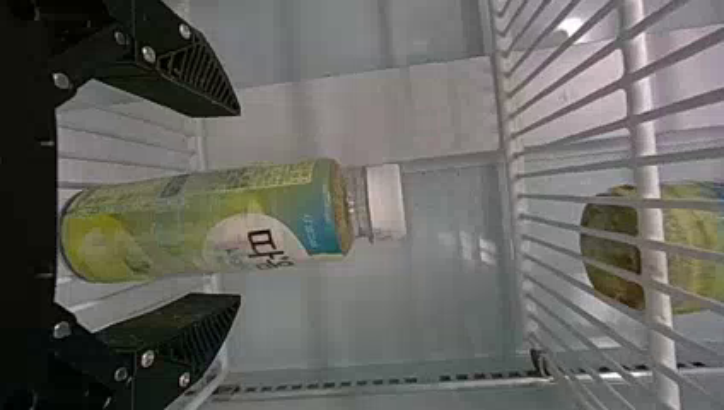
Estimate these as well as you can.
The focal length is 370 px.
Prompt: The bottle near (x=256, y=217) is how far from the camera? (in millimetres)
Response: 176 mm.

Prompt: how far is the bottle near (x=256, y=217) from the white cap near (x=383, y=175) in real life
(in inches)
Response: 2.5 in.

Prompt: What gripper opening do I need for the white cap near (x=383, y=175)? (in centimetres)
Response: 1.7 cm.

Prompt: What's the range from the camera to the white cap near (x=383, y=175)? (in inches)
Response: 7.3 in.

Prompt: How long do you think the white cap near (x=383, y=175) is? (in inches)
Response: 1.4 in.

